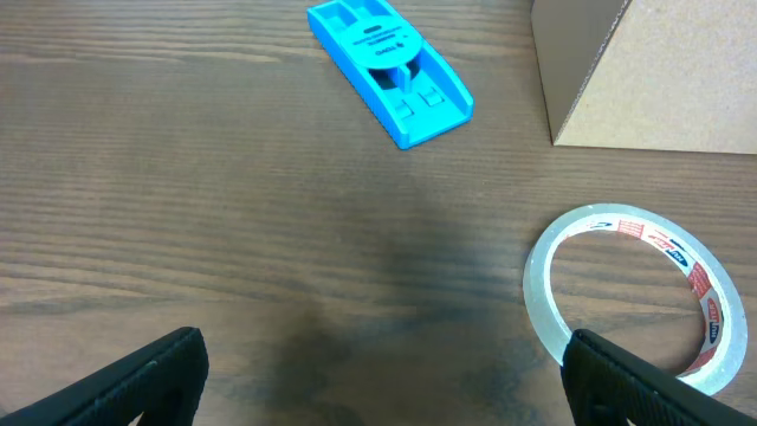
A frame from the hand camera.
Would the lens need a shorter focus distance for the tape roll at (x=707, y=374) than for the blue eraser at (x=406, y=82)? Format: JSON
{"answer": "yes"}
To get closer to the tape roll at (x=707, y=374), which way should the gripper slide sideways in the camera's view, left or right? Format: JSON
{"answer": "right"}
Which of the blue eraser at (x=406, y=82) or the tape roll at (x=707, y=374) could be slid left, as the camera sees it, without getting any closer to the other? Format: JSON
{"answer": "the blue eraser"}
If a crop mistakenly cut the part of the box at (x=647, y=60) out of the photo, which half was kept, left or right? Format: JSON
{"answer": "left"}
